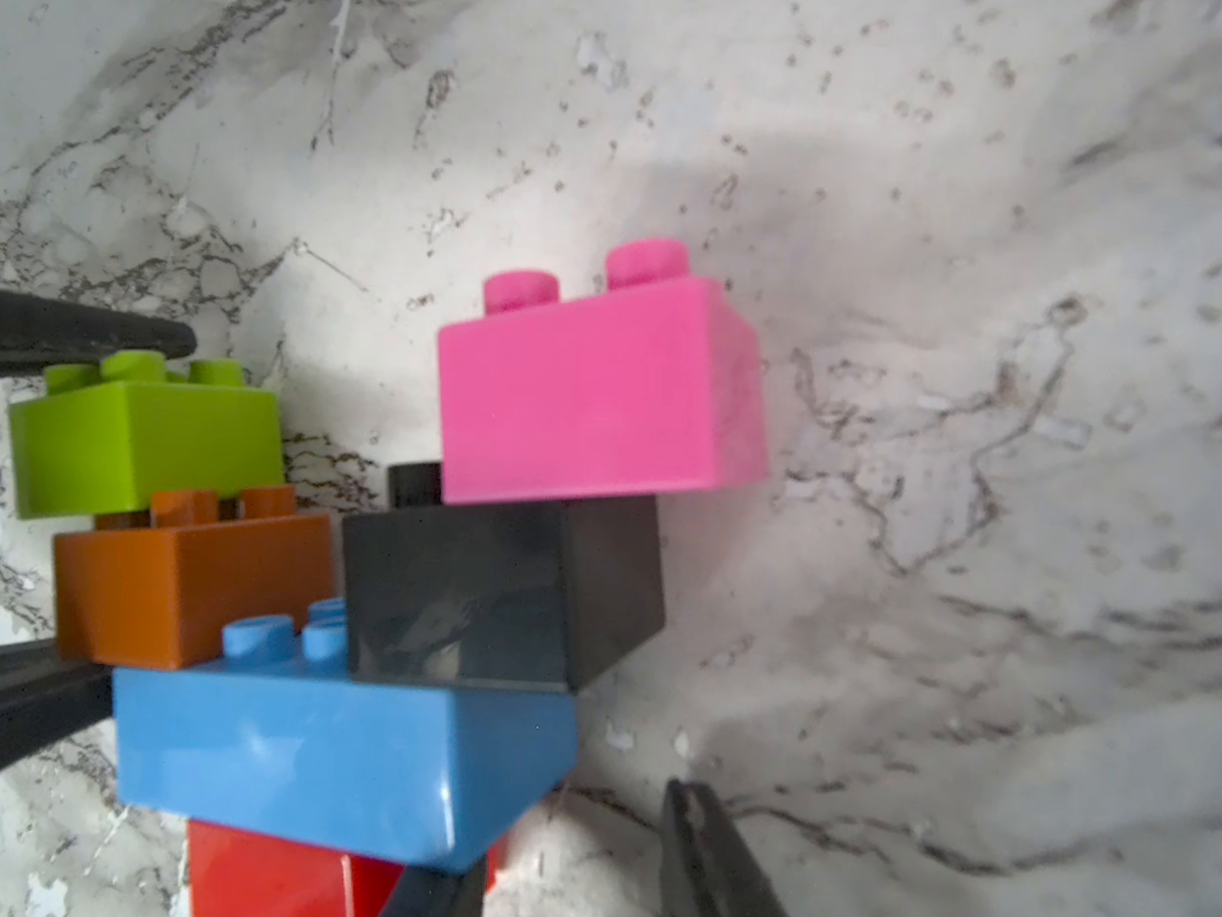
Question: To pick up the lime-green brick at pixel <144, 445>, how wide is it across? A rough figure will do. Tell me briefly.
Answer: About 23mm across.

Question: From the camera's point of view, which is nearer: the lime-green brick at pixel <144, 445> or the blue bar? Answer in a sentence.
Answer: That's the blue bar.

Question: Where along the depth axis is the red brick at pixel <259, 902>, counting from the camera? A rough figure will do. Answer in a sentence.
Answer: It's about 95mm away.

Question: Give me the depth of the orange brick at pixel <174, 581>. A rough figure will do. Tell me briefly.
Answer: 98mm or so.

